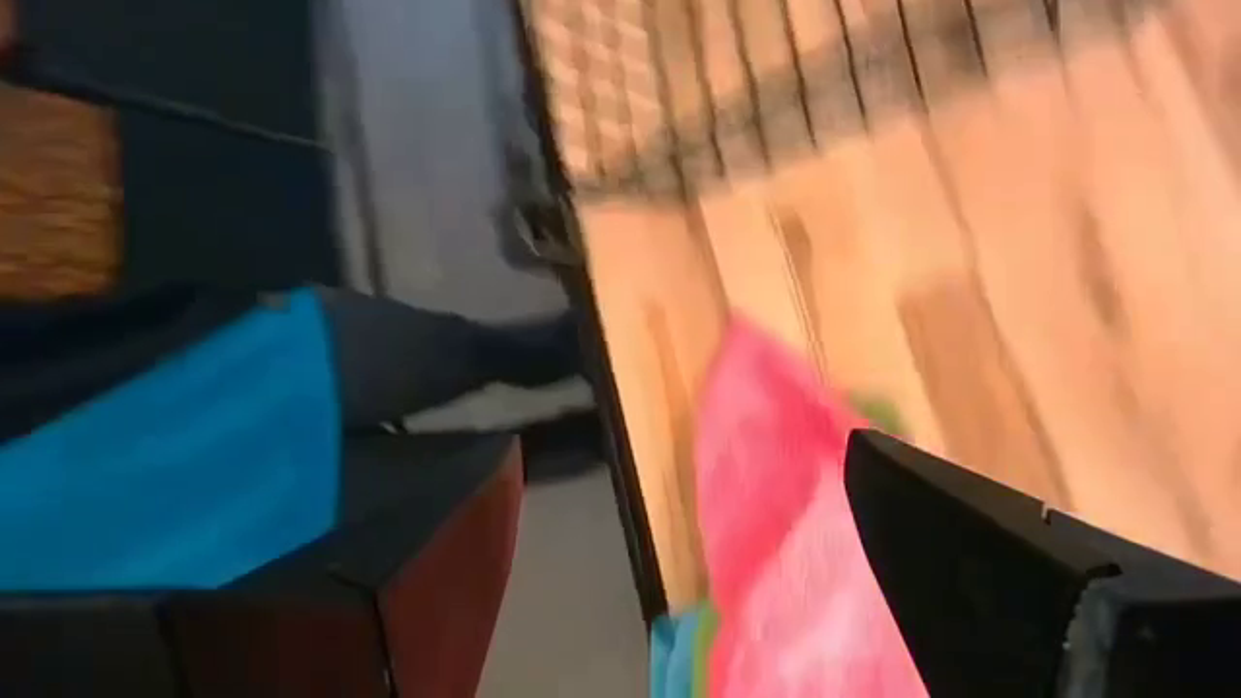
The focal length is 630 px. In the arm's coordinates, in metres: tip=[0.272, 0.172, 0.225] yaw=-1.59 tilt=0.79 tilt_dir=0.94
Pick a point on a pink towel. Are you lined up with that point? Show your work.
Pink towel: at (795, 543)
Where the gripper would land, going straight down: (978, 414)
Gap right in the picture ≈ -0.073 m
Gap up in the picture ≈ -0.063 m
Picture right, in the arm's axes = (cos(yaw), sin(yaw)) = (cos(-1.59), sin(-1.59)) = (-0.019, -1.000)
Picture up, in the arm's axes = (-sin(yaw), cos(yaw)) = (1.000, -0.019)
Move = gap right * picture right + gap up * picture up = -0.073 * (-0.019, -1.000) + (-0.063) * (1.000, -0.019) = (-0.062, 0.074) m
Goal = tip + move = (0.272, 0.172) + (-0.062, 0.074) = (0.210, 0.246) m
Distance to move = sqrt((-0.062)^2 + 0.074^2) = 0.097 m
Lined up (within 0.02 m)? 0.097 >= 0.02, so no
